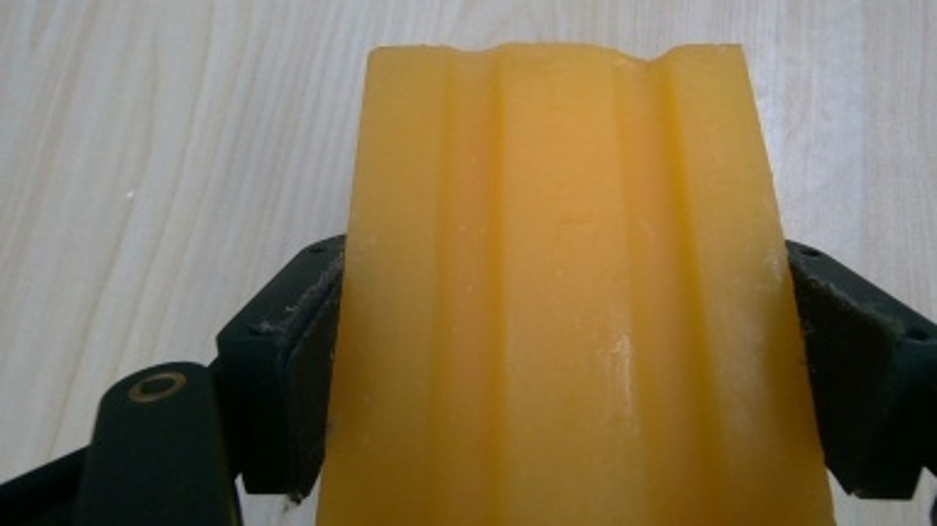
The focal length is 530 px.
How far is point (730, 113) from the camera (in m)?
0.086
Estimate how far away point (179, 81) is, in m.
0.204
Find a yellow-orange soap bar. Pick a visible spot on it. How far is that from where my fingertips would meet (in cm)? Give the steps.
Where the fingertips would meet: pixel (557, 263), depth ≈ 11.2 cm
Yellow-orange soap bar: pixel (571, 380), depth ≈ 7.5 cm
Forward = object depth − fingertip depth = 7.5 − 11.2 = -3.7 cm
Right of the fingertips ≈ -0.1 cm
Down from the fingertips ≈ 1.5 cm
Straight-line distance = √(forward² + right² + down²) = √((-3.7)² + (-0.1)² + 1.5²) = 4.0 cm
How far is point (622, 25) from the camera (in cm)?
20.2
